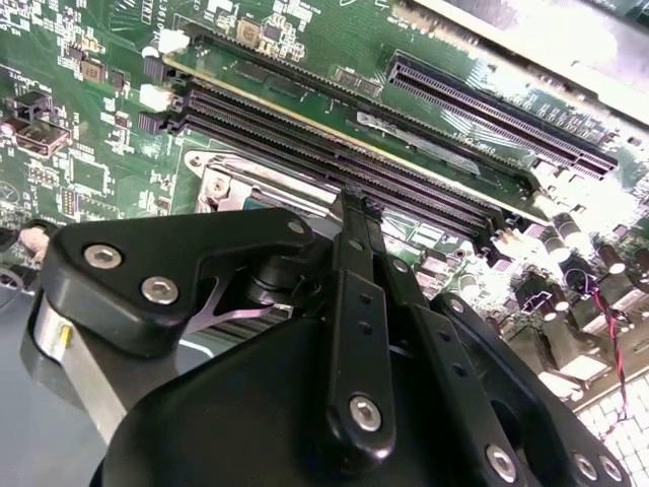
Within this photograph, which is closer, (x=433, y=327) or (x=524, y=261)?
(x=433, y=327)

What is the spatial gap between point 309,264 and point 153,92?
0.270ft

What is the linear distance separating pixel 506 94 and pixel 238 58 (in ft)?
0.308

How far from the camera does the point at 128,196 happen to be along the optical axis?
7.35 inches

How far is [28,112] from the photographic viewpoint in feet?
0.513

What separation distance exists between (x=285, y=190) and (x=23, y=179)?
0.412 feet

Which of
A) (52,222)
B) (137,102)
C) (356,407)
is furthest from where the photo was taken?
(52,222)

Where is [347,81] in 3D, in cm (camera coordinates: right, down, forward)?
(0.9, -5.7, 14.4)

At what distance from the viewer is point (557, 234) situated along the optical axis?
175mm

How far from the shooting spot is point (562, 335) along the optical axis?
195mm

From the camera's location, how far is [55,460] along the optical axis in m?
0.178

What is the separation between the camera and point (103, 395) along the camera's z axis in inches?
2.58

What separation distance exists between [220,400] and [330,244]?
67 millimetres

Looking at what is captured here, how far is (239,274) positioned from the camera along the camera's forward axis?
10.7 centimetres

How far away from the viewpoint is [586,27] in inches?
2.70

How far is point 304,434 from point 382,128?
0.101 meters

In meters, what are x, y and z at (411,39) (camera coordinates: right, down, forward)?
(0.030, -0.068, 0.134)

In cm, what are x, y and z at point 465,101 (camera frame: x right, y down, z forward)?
(4.8, -4.7, 13.5)

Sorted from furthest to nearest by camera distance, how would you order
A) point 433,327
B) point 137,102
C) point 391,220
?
point 391,220 → point 137,102 → point 433,327

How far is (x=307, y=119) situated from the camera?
0.121 metres

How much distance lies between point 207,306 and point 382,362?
0.044 m

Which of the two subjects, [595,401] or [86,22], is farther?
[595,401]
